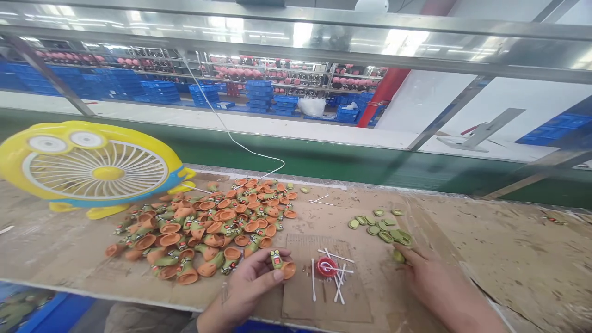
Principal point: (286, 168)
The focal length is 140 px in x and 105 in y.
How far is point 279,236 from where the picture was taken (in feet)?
1.169

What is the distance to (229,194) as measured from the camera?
0.414 m

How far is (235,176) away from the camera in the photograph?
0.529m

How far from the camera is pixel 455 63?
47.0 cm

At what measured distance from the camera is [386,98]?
5.110ft

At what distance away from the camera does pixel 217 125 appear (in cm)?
93.8

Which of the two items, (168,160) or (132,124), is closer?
(168,160)

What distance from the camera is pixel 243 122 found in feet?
3.383

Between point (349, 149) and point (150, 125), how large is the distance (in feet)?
3.773

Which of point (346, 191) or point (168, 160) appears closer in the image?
point (168, 160)

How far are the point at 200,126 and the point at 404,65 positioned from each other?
103.5cm

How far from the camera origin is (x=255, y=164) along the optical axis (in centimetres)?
61.2

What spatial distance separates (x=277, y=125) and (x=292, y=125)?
0.110m

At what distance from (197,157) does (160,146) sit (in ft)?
0.972

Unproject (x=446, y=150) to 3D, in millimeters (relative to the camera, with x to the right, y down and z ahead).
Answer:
(1020, -148, 920)

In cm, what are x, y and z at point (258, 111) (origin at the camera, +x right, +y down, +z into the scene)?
(-64.1, -172.0, 332.0)

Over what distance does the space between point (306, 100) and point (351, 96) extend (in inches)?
125.05

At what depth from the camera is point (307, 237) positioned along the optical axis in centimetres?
35.5

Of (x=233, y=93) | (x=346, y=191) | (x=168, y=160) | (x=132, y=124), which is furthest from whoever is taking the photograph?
(x=233, y=93)

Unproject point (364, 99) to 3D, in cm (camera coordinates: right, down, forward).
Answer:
(168.2, -196.4, 314.1)

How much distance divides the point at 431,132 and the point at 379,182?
44.3cm

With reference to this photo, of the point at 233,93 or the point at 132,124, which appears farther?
the point at 233,93

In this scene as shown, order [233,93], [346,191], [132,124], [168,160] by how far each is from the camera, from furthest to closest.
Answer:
[233,93], [132,124], [346,191], [168,160]
